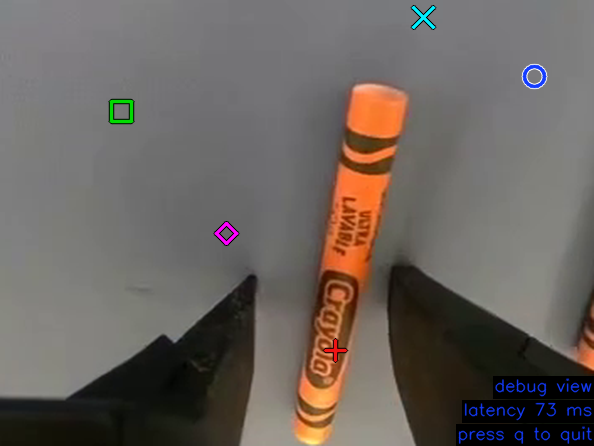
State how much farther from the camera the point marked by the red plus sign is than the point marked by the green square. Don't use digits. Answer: One inch
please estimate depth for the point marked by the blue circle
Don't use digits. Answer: Three inches
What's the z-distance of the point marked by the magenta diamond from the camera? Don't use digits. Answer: Four inches
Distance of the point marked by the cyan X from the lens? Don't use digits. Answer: Three inches
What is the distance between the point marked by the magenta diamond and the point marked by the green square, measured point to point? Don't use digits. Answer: One inch
